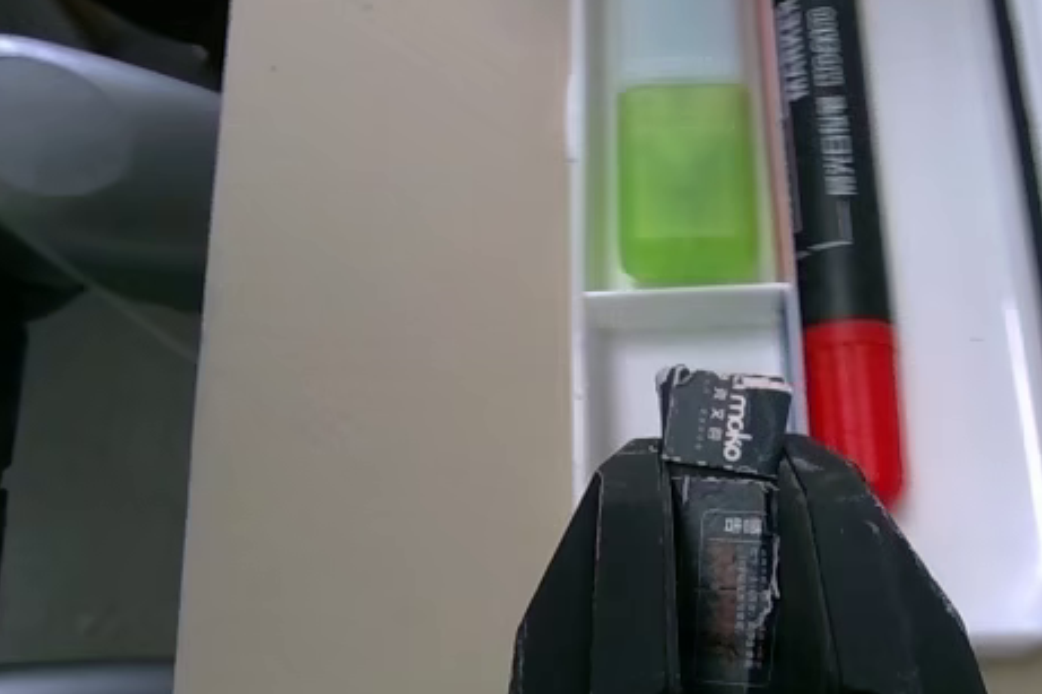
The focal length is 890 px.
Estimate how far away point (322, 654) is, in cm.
15.6
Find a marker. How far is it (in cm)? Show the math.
Location: (851, 351)
Edges: (791, 203), (876, 196)
Span in the image = sqrt((876 - 791)^2 + (203 - 196)^2) = 85 px
Actual span ≈ 1.5 cm
Distance from the camera = focal length * actual span / span in the image = 890 * 1.5 / 85 = 15.7 cm
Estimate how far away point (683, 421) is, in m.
0.113
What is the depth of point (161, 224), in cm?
35.4
